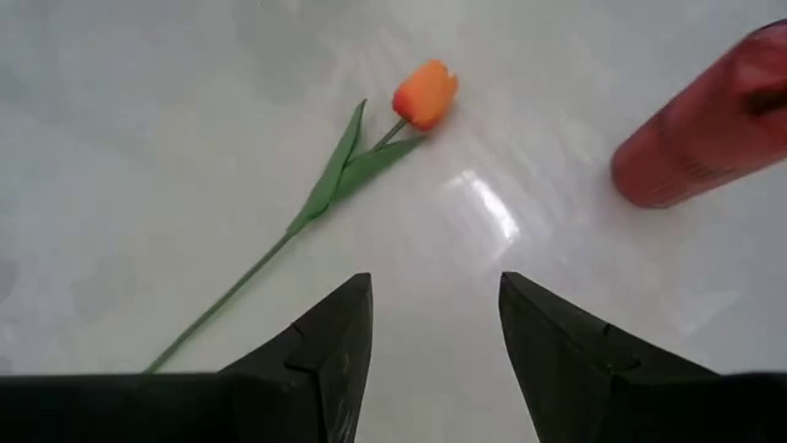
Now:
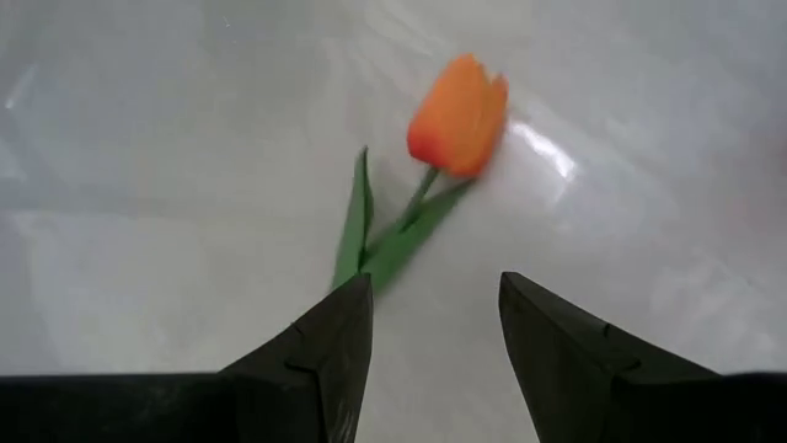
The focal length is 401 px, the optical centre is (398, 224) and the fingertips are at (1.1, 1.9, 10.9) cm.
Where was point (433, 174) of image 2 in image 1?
[402, 123]
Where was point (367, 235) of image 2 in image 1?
[350, 153]
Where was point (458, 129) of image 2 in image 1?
[425, 99]
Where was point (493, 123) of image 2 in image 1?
[446, 102]
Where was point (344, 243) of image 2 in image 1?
[336, 153]
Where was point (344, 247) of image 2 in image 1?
[335, 156]
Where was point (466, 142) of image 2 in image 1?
[428, 107]
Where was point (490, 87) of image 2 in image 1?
[448, 80]
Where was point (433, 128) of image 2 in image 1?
[410, 94]
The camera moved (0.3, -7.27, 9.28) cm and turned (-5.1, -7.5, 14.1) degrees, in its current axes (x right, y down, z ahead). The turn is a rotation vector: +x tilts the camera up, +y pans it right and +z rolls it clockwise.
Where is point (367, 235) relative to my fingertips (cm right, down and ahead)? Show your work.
Same point in image 1: (350, 153)
Lens distortion: small
Corrected for the turn = (350, 153) rotated by (5.1, 7.5, -14.1) degrees = (381, 124)
Parallax in y = 124 - 235 = -111 px
Pixels from centre = 124 - 224 = -100 px
Depth = (focal length * move down - pixels from centre * move ahead) / parallax = (401 * (-7.27) - (-100) * 9.28) / (-111) = (-2915.27 - (-928)) / (-111) = -1987.27 / (-111) = 17.9 cm
Right of the camera = (x - centre x) * depth / focal length = (367 - 398) * 17.9 / 401 = -1.4 cm
Down from the camera = (y - centre y) * depth / focal length = (235 - 224) * 17.9 / 401 = 0.5 cm
From the fingertips = (right, down, depth) - fingertips = (-1.4, 0.5, 17.9) - (1.1, 1.9, 10.9) = (-2.5, -1.4, 7.0) cm
Would the fingertips close on that exact spot? no
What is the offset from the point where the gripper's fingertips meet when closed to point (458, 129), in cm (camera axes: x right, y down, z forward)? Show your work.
Same point in image 1: (425, 99)
Lens distortion: small
Corrected for the turn = (425, 99) rotated by (5.1, 7.5, -14.1) degrees = (442, 47)
Parallax in y = 47 - 129 = -82 px
Pixels from centre = 47 - 224 = -177 px
Depth = (focal length * move down - pixels from centre * move ahead) / parallax = (401 * (-7.27) - (-177) * 9.28) / (-82) = (-2915.27 - (-1642.56)) / (-82) = -1272.71 / (-82) = 15.5 cm
Right of the camera = (x - centre x) * depth / focal length = (458 - 398) * 15.5 / 401 = 2.3 cm
Down from the camera = (y - centre y) * depth / focal length = (129 - 224) * 15.5 / 401 = -3.7 cm
From the fingertips = (right, down, depth) - fingertips = (2.3, -3.7, 15.5) - (1.1, 1.9, 10.9) = (1.2, -5.6, 4.6) cm
Would the fingertips close on that exact spot? no
